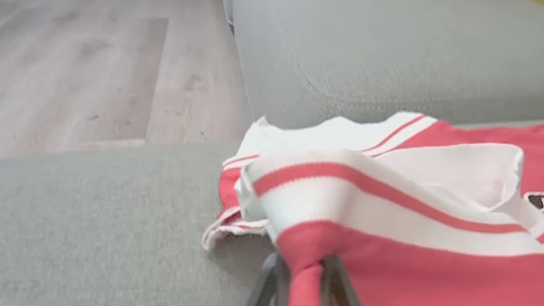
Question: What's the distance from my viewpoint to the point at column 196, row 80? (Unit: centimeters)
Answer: I'd estimate 150 centimeters.

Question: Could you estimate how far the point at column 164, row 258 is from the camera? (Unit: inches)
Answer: Roughly 8 inches from the viewpoint.

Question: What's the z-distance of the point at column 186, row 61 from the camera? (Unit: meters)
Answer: Somewhere near 1.67 meters.

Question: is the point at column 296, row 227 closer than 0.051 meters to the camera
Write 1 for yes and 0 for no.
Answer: 0

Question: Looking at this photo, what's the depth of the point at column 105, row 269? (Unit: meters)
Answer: Somewhere near 0.21 meters.

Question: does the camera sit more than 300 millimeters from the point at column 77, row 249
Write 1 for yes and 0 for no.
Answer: 0

